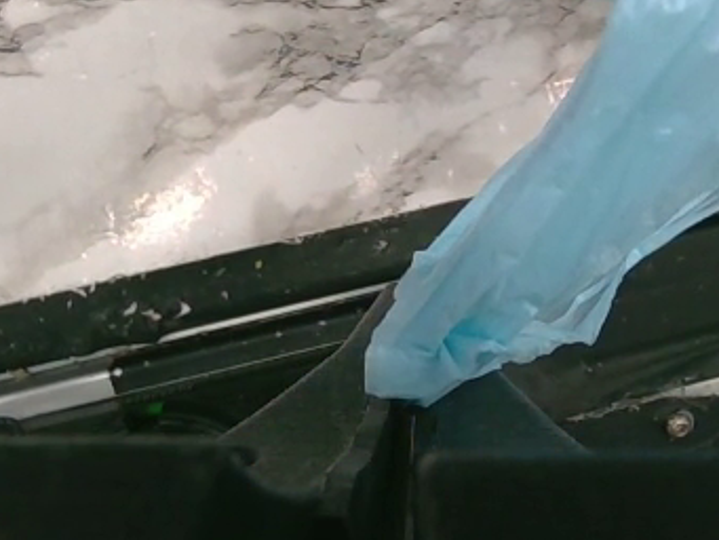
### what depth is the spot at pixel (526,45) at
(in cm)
Estimated at 26.3 centimetres.

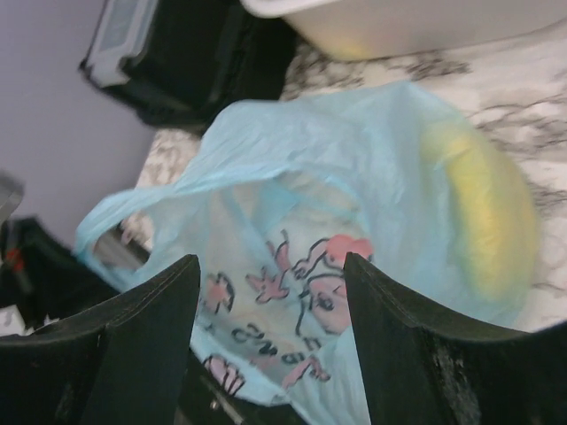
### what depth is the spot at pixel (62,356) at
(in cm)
Estimated at 5.7 centimetres.

